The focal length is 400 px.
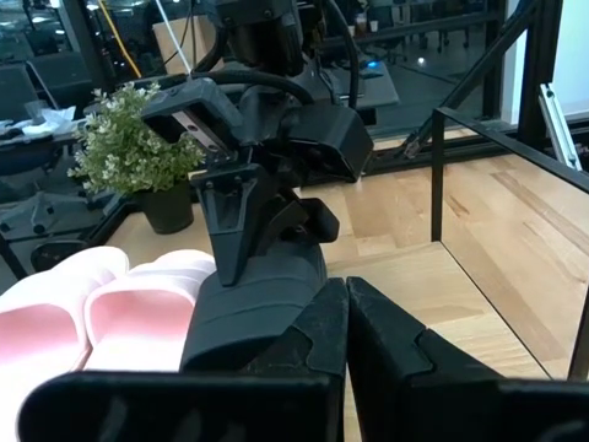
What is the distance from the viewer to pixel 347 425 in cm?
25.1

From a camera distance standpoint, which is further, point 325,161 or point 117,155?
point 117,155

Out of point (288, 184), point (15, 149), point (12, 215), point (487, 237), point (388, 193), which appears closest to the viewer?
point (288, 184)

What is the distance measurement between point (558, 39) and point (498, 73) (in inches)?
3.78

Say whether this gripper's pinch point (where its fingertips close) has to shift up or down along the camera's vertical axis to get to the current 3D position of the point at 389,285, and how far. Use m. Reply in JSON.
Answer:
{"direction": "down", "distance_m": 0.038}

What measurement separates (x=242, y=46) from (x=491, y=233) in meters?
0.375

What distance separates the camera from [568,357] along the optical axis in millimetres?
309

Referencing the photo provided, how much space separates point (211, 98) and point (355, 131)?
0.102 meters

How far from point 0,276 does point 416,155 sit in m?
2.872

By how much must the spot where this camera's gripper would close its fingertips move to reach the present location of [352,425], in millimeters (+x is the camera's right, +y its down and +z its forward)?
(24, 112, 145)

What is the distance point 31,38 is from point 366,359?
3676 millimetres

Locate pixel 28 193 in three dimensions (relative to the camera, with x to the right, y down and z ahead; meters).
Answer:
(-2.279, -0.237, 3.471)

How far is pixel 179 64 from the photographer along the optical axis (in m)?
1.129

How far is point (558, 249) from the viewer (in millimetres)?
435

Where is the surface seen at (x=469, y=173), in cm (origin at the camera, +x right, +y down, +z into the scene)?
(29.2, -7.9, 65.3)

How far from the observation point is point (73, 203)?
3.510 metres

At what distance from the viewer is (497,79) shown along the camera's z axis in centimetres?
67.1

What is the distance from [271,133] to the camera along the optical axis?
276 mm

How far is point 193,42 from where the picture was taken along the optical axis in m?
1.155

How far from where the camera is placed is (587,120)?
69.1cm

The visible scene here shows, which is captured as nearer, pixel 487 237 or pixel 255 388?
pixel 255 388

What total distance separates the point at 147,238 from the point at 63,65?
7.893 feet

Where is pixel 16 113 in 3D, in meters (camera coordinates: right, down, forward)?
(-1.707, -0.660, 2.491)

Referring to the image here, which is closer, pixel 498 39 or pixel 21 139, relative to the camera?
pixel 498 39

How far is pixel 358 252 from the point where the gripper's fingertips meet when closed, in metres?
0.397

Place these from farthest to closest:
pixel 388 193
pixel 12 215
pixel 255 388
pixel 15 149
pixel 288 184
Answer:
pixel 12 215, pixel 15 149, pixel 388 193, pixel 288 184, pixel 255 388

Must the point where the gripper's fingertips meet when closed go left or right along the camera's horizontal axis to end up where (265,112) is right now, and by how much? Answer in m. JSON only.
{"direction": "left", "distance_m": 0.034}
